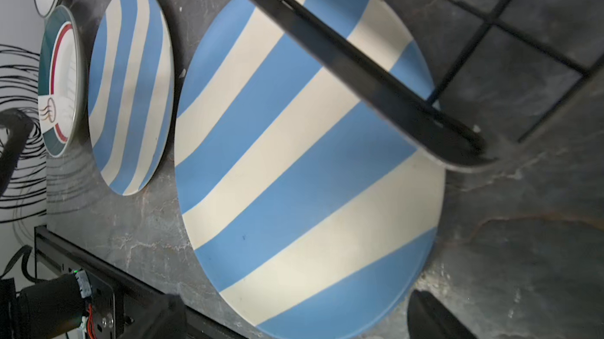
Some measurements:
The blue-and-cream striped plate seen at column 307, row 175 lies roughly 0.08 meters from the fingertips.
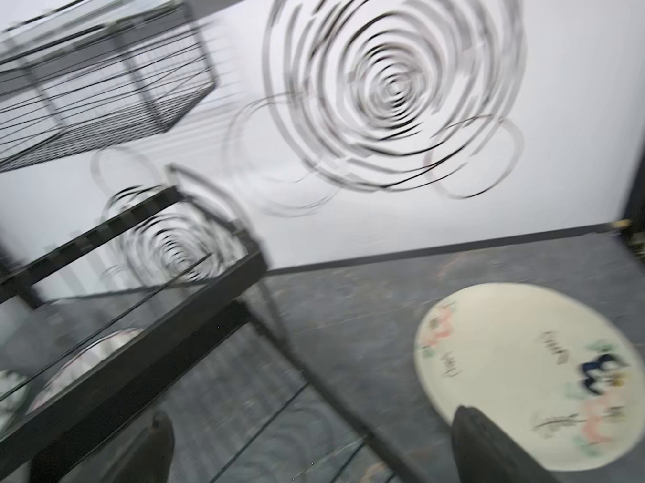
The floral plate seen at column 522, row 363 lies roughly 0.34 meters from the fingertips.
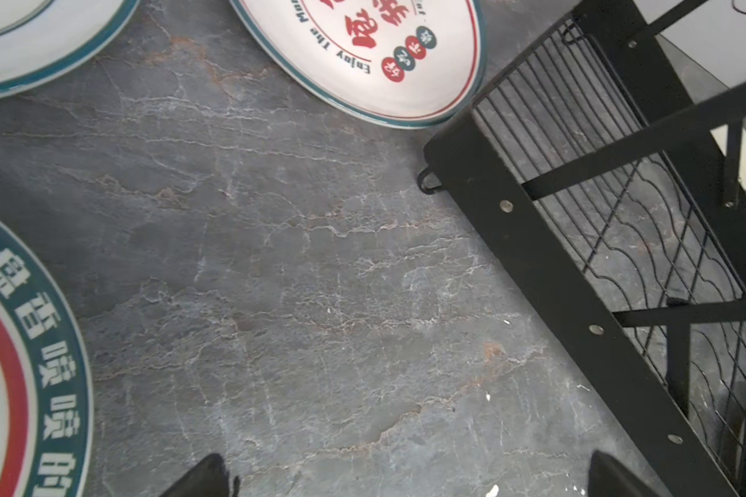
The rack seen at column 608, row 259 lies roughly 0.30 meters from the fingertips.
